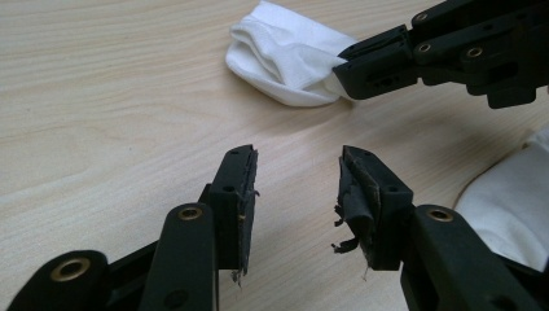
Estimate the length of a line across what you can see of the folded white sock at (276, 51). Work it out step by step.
Real span: about 7.2 cm
Opposite edges: (231, 31), (337, 79)
Span in pixels = sqrt((337 - 231)^2 + (79 - 31)^2) = 116 px
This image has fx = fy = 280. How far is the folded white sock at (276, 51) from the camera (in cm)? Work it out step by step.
Distance from the camera = focal length * real span / span in pixels = 280 * 7.2 / 116 = 17.4 cm
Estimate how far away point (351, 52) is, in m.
0.16
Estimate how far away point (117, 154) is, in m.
0.14
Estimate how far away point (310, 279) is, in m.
0.13
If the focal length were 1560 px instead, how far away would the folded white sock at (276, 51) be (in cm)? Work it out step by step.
Distance from the camera = focal length * real span / span in pixels = 1560 * 7.2 / 116 = 96.8 cm
